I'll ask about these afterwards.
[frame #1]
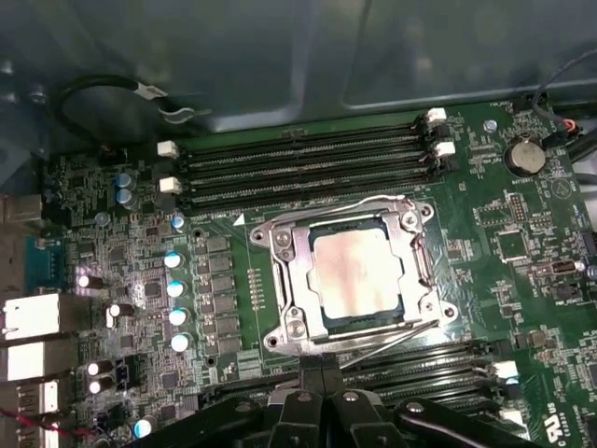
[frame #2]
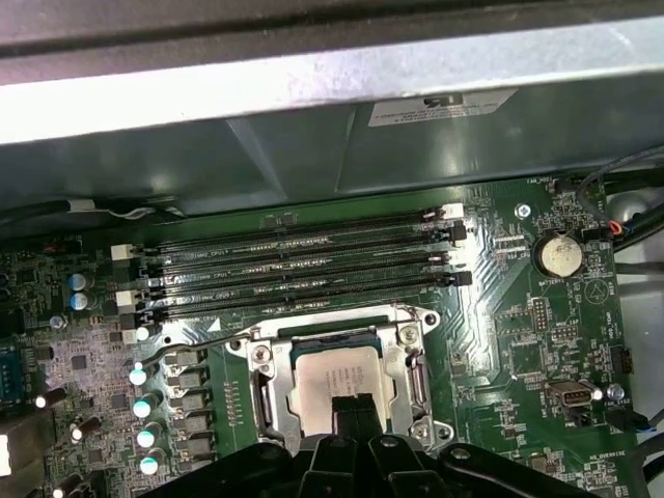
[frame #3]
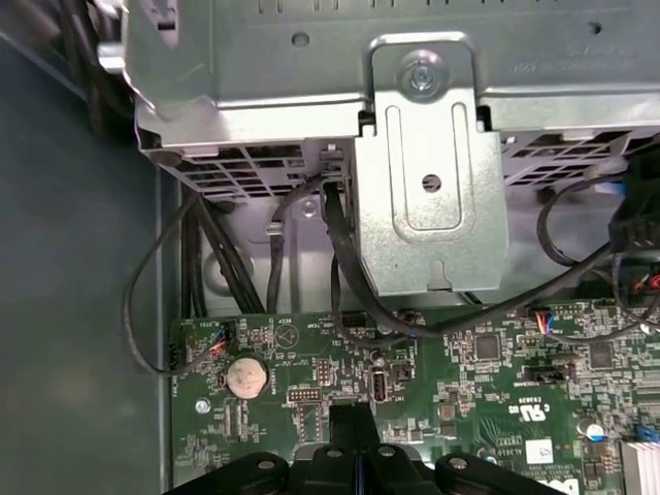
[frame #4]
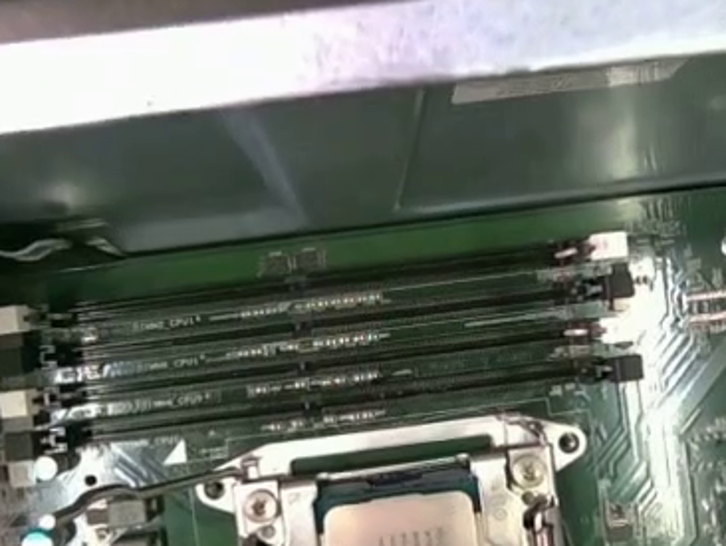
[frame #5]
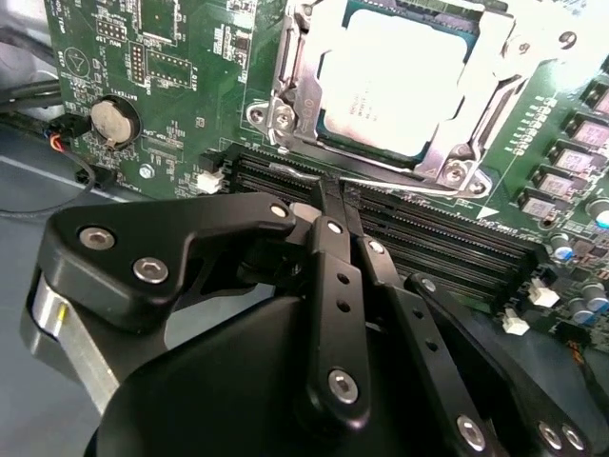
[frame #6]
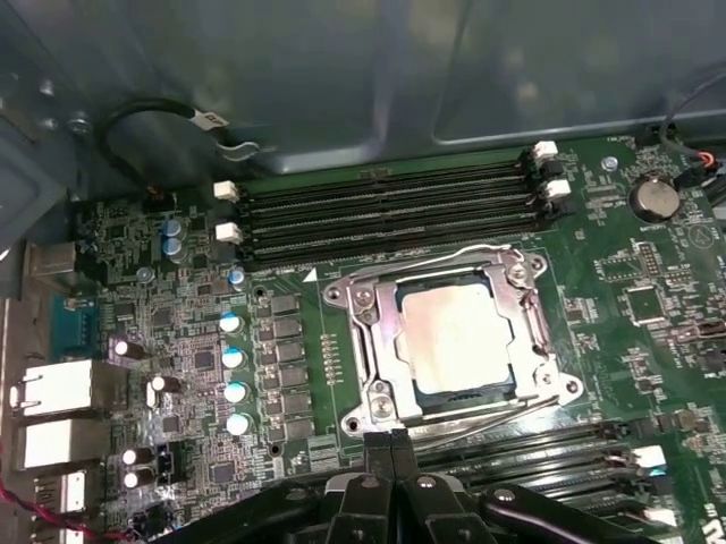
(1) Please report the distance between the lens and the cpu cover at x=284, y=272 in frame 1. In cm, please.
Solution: 19.2 centimeters
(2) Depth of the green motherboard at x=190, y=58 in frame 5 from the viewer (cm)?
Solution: 15.0 centimeters
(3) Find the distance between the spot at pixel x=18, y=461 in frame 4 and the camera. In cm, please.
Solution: 19.5 centimeters
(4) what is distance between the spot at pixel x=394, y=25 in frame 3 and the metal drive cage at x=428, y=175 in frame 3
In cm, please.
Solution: 5.3 centimeters
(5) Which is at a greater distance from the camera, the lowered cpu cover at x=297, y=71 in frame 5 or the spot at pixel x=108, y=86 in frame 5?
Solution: the spot at pixel x=108, y=86 in frame 5
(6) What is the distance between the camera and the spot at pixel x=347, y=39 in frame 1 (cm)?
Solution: 15.7 centimeters
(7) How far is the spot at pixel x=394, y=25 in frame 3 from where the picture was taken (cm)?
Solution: 13.8 centimeters
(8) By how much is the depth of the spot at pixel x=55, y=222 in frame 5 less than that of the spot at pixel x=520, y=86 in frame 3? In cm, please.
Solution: 6.6 centimeters
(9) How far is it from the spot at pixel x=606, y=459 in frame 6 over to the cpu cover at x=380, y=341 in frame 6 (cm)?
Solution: 10.2 centimeters
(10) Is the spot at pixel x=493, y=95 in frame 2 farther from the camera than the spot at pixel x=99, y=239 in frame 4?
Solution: no
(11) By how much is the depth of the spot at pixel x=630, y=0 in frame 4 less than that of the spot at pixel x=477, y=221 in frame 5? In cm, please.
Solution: 9.8 centimeters
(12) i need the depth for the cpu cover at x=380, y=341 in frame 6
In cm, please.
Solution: 18.9 centimeters
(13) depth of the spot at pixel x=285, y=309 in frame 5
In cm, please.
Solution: 8.4 centimeters
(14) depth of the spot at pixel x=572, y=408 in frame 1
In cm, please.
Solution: 18.8 centimeters
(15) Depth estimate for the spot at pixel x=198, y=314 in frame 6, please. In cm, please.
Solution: 19.6 centimeters
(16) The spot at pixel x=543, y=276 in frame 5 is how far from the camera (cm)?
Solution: 15.2 centimeters
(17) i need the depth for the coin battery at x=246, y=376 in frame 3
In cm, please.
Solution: 20.2 centimeters
